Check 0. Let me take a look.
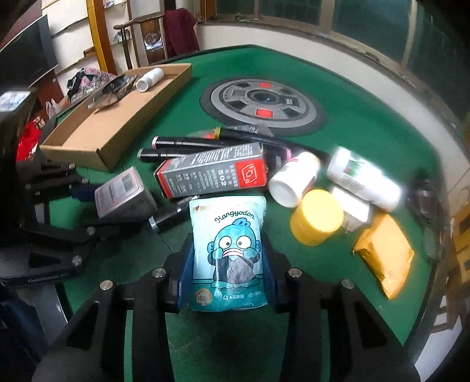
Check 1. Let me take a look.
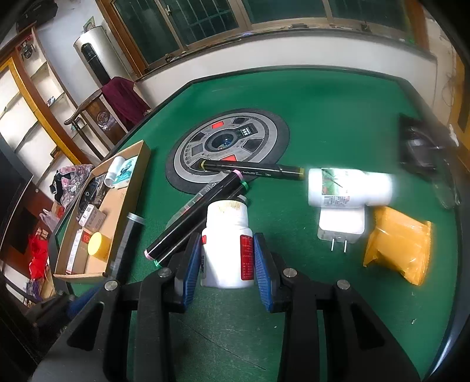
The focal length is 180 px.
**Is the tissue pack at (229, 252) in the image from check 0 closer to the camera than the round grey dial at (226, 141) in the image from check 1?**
Yep

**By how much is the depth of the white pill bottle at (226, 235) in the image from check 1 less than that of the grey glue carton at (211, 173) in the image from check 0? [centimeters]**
2.1 centimetres

